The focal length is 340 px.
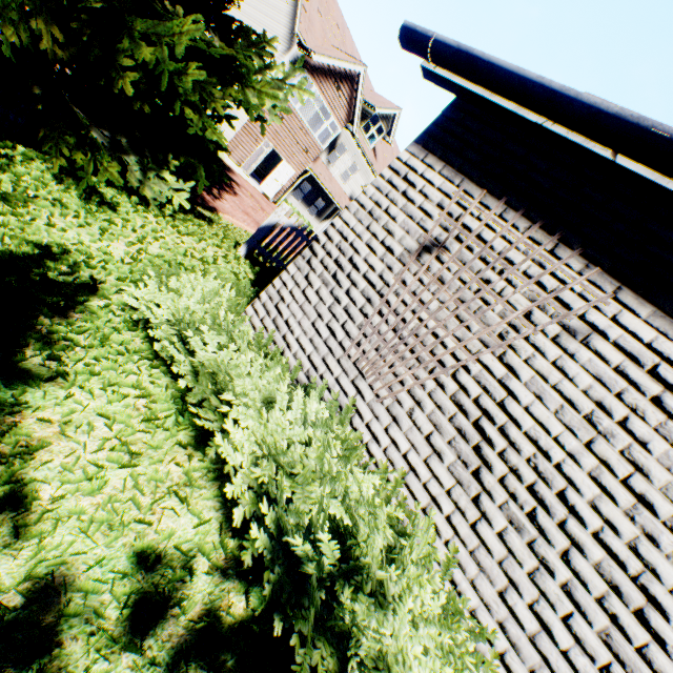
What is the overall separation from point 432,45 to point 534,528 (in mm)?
4041

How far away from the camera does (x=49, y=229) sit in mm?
3963

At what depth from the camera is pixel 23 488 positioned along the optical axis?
199 cm

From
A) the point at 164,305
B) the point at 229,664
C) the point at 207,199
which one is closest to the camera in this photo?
the point at 229,664

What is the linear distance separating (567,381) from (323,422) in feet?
5.57

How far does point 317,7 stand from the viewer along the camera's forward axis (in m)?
19.0

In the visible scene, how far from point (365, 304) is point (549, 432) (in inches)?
69.7

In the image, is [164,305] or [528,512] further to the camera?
[164,305]

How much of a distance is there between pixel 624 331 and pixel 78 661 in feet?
11.8

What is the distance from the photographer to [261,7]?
20406 millimetres

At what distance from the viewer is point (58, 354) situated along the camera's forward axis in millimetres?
2734

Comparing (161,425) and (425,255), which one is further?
(425,255)

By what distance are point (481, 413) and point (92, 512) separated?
2.67 m

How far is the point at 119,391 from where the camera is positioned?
2.74 m

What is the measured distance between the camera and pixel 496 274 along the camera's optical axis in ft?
8.89

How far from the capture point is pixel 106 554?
70.0 inches

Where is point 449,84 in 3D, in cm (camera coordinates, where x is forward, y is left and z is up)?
(327, -110, 245)

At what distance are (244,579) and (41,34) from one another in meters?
6.33

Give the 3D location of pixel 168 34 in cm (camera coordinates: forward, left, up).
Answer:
(434, 217, 390)

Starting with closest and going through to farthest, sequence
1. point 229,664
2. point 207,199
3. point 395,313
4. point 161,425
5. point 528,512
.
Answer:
point 229,664 → point 528,512 → point 161,425 → point 395,313 → point 207,199

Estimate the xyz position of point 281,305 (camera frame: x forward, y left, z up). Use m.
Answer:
(3.69, 0.61, 0.34)

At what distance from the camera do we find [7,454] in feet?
6.67

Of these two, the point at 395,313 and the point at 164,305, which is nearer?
the point at 395,313
